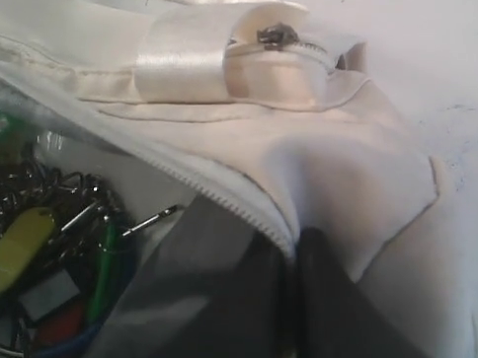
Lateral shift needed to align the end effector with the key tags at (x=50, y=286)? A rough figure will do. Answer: It's 11 cm to the left.
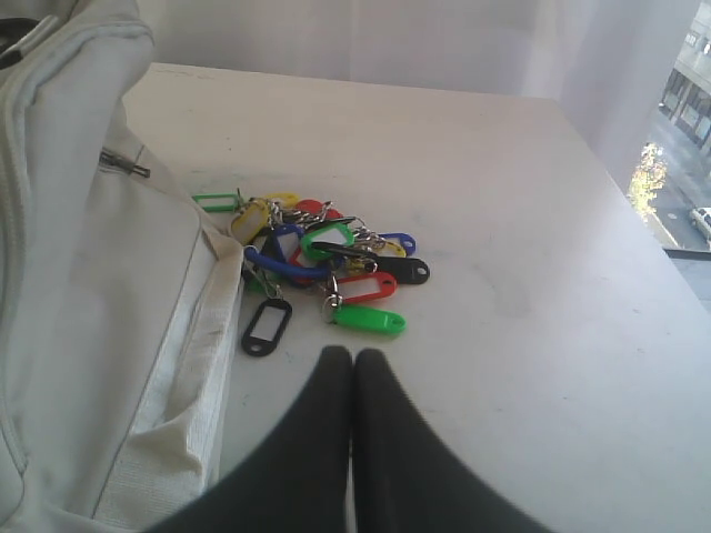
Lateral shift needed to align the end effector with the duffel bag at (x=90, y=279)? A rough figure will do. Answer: It's 13 cm to the left.
